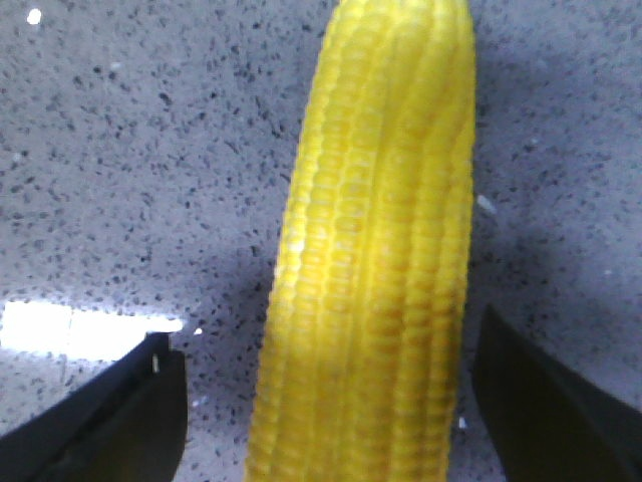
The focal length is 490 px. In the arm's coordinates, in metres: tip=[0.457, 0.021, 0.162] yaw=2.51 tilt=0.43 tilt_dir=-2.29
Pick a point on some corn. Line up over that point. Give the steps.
Corn: at (357, 382)
Going straight down, the gripper lands at: (330, 365)
Error right in the image ≈ 0.006 m
Error up in the image ≈ -0.003 m
Image right, in the arm's axes = (cos(yaw), sin(yaw)) = (cos(2.51), sin(2.51)) = (-0.807, 0.590)
Image up, in the arm's axes = (-sin(yaw), cos(yaw)) = (-0.590, -0.807)
Move = error right · image right + error up · image up = 0.006 · (-0.807, 0.590) + (-0.003) · (-0.590, -0.807) = (-0.003, 0.006) m
New position = tip + move = (0.457, 0.021) + (-0.003, 0.006) = (0.454, 0.027) m
Length of the move = √((-0.003)² + 0.006²) = 0.007 m
Lined up before moving (within 0.02 m)? 0.007 < 0.02, so yes
